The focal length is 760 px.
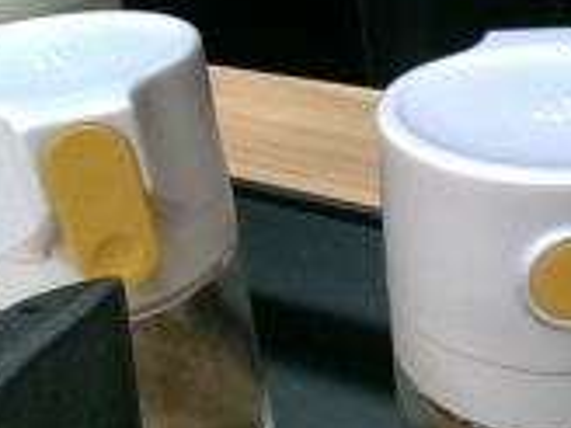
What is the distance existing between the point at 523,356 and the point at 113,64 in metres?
0.097

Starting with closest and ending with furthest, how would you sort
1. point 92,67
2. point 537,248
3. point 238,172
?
point 537,248, point 92,67, point 238,172

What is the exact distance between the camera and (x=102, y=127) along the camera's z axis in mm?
138

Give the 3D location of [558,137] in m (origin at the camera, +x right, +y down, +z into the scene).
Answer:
(0.041, -0.012, 0.108)

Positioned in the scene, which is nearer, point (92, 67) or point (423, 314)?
point (423, 314)

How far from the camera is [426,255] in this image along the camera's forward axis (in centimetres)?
11.6

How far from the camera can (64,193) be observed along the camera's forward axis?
14.1cm

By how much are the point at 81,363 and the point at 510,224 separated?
5.8 cm

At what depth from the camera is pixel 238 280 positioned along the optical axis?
0.193 m

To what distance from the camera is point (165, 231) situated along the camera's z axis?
15.7 cm

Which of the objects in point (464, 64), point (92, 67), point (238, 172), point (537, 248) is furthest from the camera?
point (238, 172)

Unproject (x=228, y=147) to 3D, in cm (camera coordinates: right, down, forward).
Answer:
(-3.1, -3.8, 46.0)

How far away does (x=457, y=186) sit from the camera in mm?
106

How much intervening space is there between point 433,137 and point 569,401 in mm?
47

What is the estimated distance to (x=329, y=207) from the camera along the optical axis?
34.8 cm

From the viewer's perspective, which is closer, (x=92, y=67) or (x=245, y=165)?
(x=92, y=67)

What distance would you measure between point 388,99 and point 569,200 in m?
0.039

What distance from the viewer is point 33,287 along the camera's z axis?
0.542 ft

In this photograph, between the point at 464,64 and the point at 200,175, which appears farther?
the point at 200,175

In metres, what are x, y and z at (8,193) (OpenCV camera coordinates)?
(-0.049, -0.004, 0.149)

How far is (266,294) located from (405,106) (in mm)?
189

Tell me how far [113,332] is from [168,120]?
68 mm

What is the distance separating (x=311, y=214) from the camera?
1.155ft
